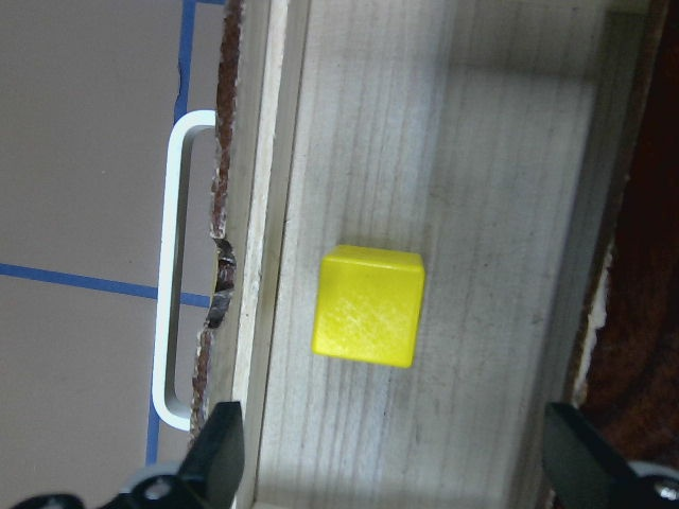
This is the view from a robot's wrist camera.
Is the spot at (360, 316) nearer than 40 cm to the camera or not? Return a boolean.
true
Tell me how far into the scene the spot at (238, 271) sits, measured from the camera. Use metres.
0.235 m
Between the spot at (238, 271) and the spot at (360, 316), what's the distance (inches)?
2.4 in
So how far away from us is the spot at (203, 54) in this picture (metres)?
0.385 m
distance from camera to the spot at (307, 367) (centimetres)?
28.7 cm
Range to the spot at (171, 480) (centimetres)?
10.4 cm
